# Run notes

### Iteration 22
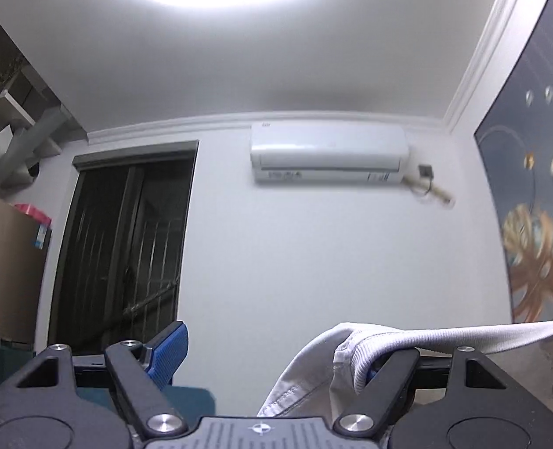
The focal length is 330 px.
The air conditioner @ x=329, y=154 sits 1.53 m from the camera.
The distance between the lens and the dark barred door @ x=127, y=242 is 1.77 m.

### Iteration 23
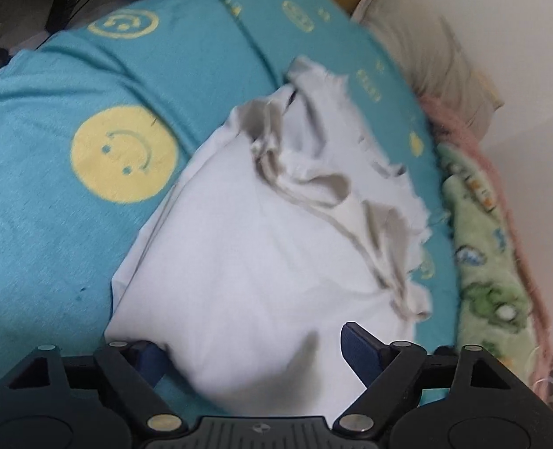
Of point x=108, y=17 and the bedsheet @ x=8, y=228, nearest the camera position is the bedsheet @ x=8, y=228.
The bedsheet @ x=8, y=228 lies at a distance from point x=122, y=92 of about 0.12 m.
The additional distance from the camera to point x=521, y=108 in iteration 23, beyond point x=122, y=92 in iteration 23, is 0.84 m.
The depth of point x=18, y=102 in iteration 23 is 0.15 m.
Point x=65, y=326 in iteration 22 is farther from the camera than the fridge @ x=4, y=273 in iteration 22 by 0.30 m.
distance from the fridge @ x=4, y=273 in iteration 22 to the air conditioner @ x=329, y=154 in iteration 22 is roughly 1.81 m
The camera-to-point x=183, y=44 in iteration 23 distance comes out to 0.28 m.
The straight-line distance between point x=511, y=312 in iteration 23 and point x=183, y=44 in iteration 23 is 0.72 m.
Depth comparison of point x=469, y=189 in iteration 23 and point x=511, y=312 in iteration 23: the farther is point x=469, y=189 in iteration 23.
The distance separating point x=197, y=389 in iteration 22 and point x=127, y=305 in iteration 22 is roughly 0.63 m.
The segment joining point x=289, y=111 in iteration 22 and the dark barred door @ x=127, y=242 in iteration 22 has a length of 1.20 m.
